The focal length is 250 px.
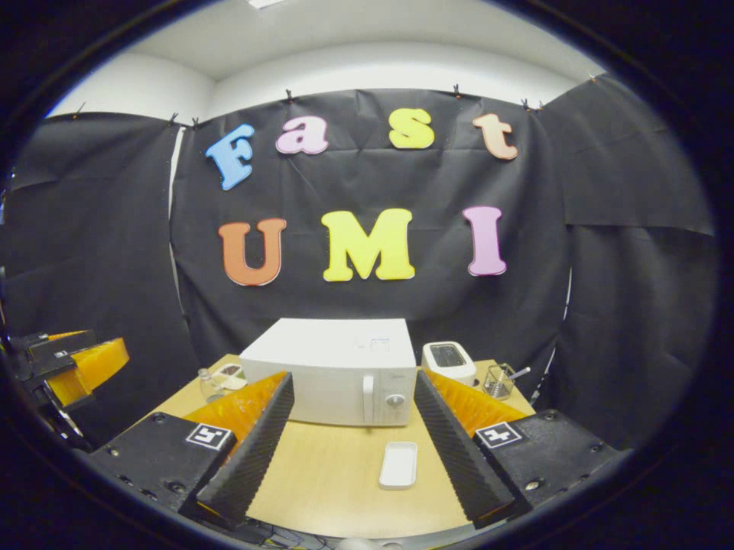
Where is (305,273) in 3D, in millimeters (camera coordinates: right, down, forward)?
(-246, -6, 962)

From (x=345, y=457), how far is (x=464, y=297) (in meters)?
0.764

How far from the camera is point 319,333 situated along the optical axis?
0.639 metres

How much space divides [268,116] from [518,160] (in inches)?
45.72

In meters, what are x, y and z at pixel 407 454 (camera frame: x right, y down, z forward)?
(0.107, 0.470, 0.418)

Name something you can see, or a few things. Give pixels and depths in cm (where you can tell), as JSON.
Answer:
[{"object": "utensil", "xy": [498, 380], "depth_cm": 60.7}, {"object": "white toaster", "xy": [449, 360], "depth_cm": 62.7}, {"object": "white microwave", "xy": [330, 370], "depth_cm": 47.9}, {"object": "white oblong dish", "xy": [399, 464]}, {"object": "wooden table", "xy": [326, 481]}]

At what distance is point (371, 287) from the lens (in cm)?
97.0

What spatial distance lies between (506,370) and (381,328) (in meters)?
0.452

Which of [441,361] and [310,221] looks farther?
[310,221]

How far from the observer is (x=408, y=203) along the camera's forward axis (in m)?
0.928

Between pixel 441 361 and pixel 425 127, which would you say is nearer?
pixel 441 361

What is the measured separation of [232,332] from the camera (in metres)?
0.972

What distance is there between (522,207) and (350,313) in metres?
0.906

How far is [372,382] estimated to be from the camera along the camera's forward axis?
46.8cm

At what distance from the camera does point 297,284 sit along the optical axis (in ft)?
3.165

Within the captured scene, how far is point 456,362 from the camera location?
610 mm

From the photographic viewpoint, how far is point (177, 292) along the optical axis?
901 mm
